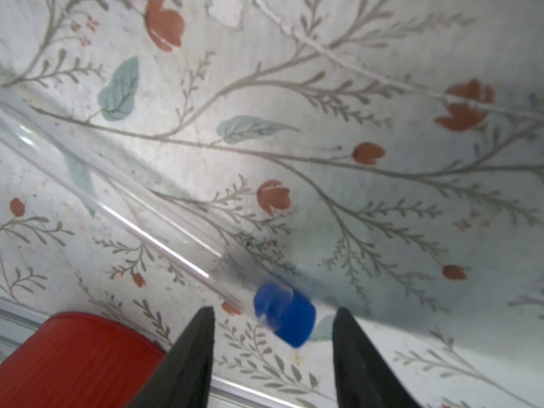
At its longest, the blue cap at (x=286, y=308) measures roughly 2.2 cm.
